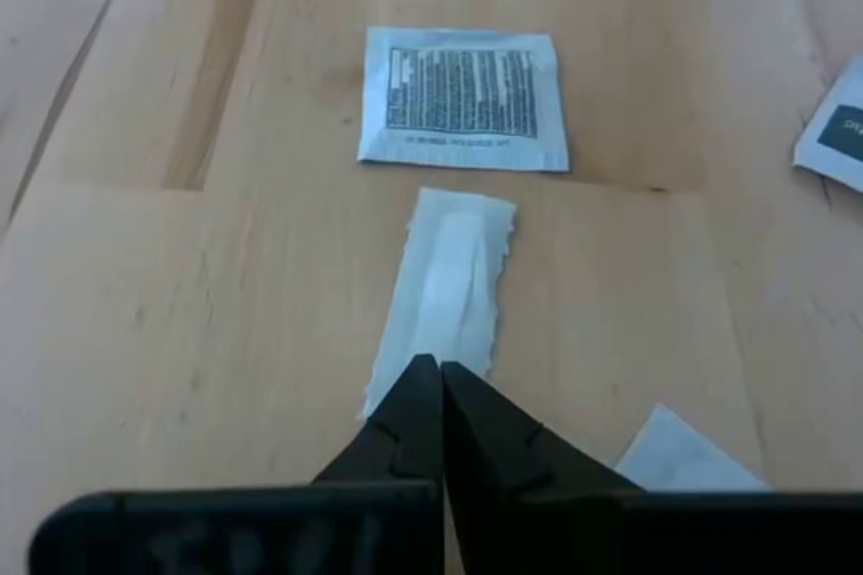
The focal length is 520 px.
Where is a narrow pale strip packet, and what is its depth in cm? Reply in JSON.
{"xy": [445, 296], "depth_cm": 12.0}
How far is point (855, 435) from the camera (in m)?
0.110
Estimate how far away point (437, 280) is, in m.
0.122
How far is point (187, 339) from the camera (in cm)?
11.3
